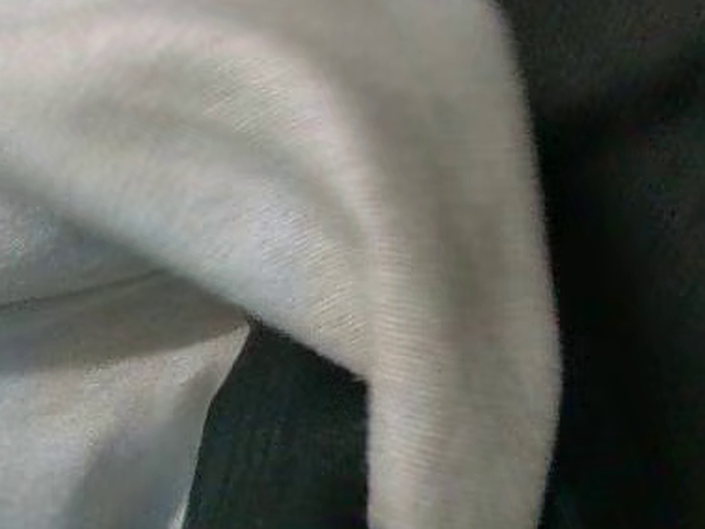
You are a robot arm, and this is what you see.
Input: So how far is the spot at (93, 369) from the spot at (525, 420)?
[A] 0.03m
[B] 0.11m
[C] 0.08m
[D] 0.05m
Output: D
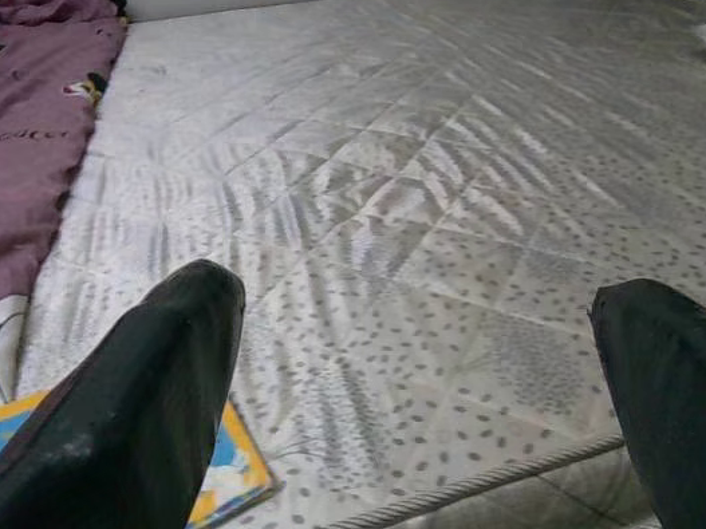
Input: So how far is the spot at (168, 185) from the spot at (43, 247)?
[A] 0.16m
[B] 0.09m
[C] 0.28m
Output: A
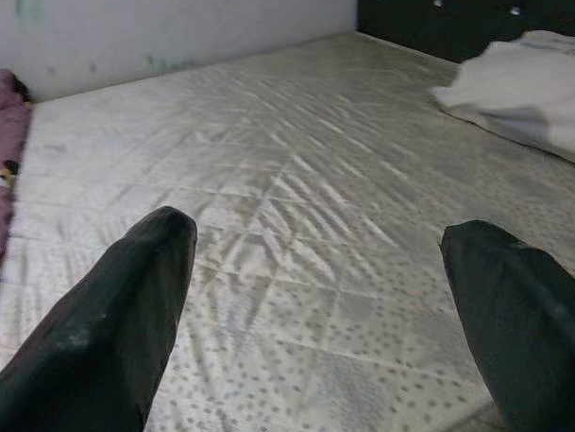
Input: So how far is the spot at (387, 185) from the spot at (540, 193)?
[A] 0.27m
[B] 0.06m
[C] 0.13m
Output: A
